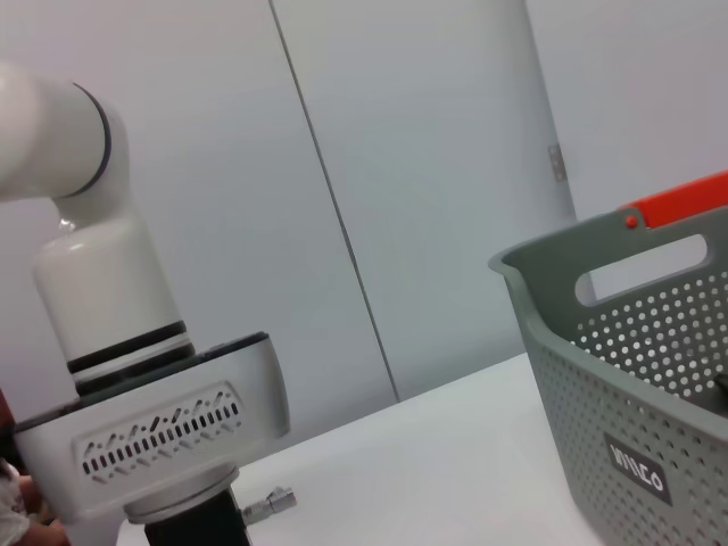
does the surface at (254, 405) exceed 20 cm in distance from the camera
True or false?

True.

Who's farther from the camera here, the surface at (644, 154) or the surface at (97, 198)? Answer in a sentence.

Depth comparison of the surface at (644, 154) and the surface at (97, 198): the farther is the surface at (644, 154).

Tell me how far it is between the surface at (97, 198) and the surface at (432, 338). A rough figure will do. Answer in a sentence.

The vector from the surface at (97, 198) to the surface at (432, 338) has a length of 54 cm.

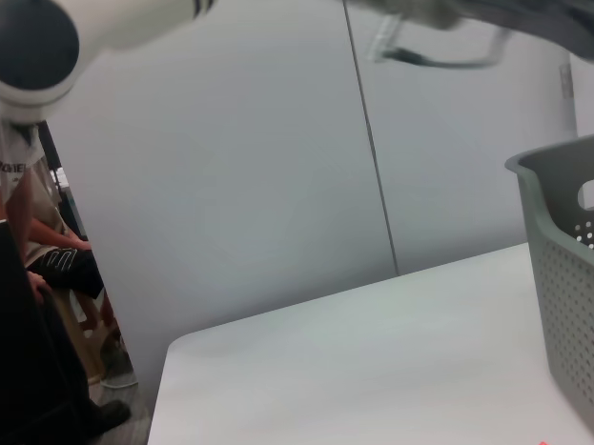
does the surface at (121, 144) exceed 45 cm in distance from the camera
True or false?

True.

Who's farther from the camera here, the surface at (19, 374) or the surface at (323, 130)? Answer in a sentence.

Depth comparison of the surface at (19, 374) and the surface at (323, 130): the farther is the surface at (323, 130).

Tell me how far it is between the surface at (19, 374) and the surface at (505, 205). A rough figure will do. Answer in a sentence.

The vector from the surface at (19, 374) to the surface at (505, 205) has a length of 64 cm.

